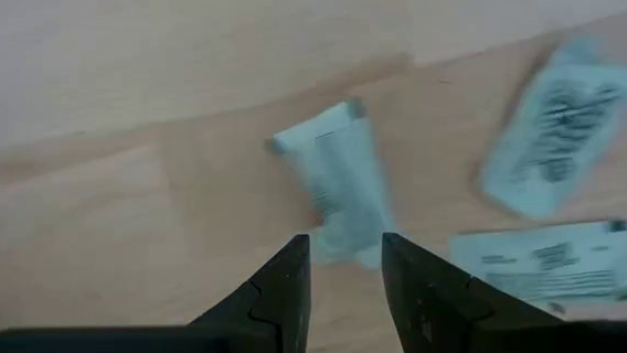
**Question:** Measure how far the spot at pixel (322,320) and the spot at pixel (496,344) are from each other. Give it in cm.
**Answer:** Best guess: 9.8 cm.

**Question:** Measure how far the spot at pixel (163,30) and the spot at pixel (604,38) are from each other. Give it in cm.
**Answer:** Best guess: 14.3 cm.

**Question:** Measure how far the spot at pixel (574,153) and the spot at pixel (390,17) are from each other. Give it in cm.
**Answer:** Best guess: 7.7 cm.

